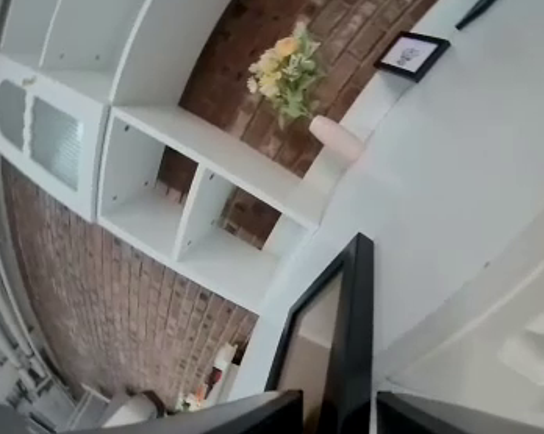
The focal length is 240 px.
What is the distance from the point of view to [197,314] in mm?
1081

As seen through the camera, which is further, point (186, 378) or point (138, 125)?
point (186, 378)

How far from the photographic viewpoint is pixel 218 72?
0.687 meters

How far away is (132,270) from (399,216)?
1.214 meters

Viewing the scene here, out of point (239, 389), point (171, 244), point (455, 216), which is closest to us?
point (455, 216)

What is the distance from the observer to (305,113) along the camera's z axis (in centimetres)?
51.4

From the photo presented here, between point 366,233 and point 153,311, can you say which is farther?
point 153,311

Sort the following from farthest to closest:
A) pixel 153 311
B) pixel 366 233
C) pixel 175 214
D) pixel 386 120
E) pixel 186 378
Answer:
pixel 186 378, pixel 153 311, pixel 175 214, pixel 386 120, pixel 366 233

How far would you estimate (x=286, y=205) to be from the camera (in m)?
0.451

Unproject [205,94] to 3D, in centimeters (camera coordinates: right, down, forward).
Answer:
(-20.7, -36.7, 71.9)

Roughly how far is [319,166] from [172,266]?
0.446 m

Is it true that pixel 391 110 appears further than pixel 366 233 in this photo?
Yes

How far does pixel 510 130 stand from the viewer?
0.093 metres

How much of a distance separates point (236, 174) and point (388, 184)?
0.297 meters

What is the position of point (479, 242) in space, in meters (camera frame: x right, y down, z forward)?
(0.088, 0.007, 0.077)

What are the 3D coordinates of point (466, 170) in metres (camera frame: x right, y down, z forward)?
(0.113, -0.035, 0.114)

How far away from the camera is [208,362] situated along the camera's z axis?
122.6 cm

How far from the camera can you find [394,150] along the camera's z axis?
0.280m

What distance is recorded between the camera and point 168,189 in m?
0.867

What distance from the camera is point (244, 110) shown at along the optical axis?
2.325 feet

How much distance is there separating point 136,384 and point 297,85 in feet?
7.781

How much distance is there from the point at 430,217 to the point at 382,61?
1.740ft

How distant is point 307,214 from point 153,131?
337mm
